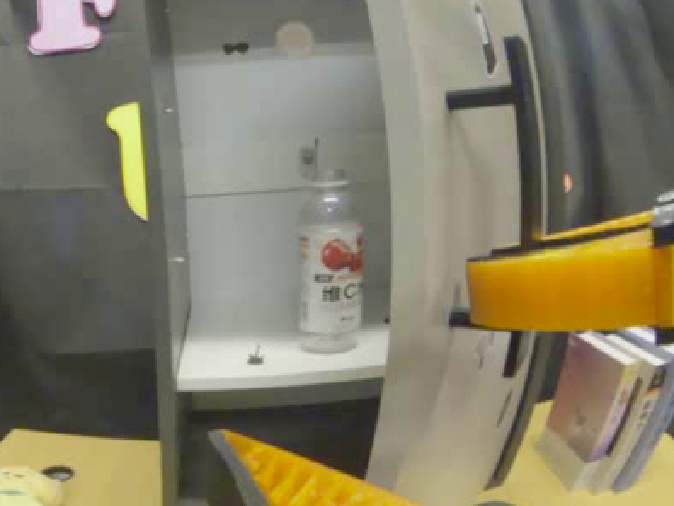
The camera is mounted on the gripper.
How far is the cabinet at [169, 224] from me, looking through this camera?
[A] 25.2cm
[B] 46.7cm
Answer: B
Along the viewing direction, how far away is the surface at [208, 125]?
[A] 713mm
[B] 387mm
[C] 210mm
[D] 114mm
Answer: A
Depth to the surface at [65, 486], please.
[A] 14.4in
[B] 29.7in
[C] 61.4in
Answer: B
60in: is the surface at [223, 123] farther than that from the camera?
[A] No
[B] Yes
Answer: A
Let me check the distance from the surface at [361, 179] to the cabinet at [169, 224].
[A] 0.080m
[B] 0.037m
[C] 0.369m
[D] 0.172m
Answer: C
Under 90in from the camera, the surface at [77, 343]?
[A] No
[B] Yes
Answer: B
